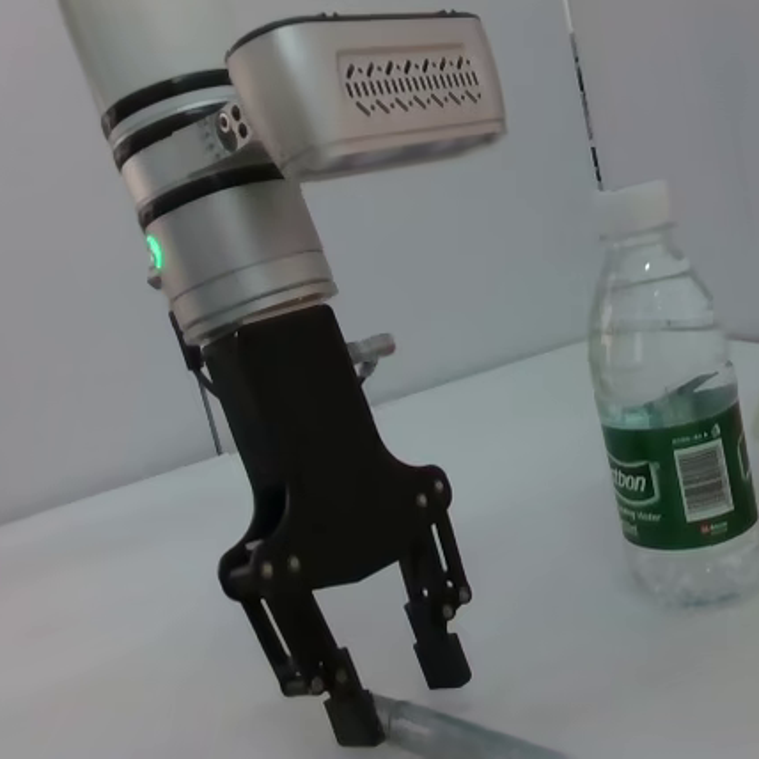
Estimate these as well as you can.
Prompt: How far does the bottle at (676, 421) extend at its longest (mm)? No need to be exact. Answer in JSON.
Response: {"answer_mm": 173}

